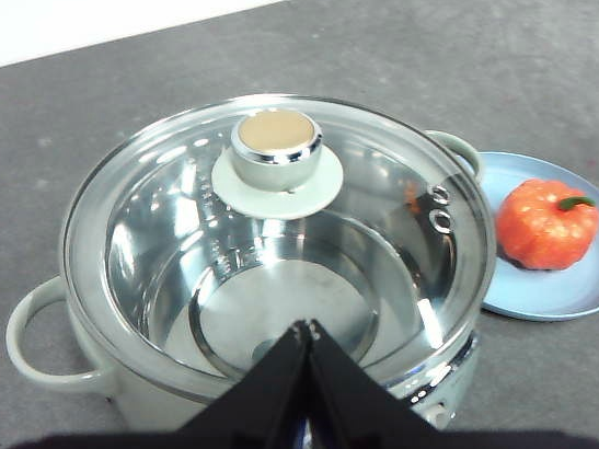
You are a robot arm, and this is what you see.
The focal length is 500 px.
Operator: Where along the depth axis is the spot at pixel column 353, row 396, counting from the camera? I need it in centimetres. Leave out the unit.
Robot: 8.9
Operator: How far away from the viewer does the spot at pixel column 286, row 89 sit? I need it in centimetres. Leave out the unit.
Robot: 63.2
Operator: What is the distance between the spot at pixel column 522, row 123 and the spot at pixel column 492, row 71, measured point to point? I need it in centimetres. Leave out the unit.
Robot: 11.4
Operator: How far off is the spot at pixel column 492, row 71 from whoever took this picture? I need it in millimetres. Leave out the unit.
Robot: 659
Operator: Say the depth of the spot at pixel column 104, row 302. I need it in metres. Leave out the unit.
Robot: 0.251
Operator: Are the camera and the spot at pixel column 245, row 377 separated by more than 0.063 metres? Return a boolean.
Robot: True
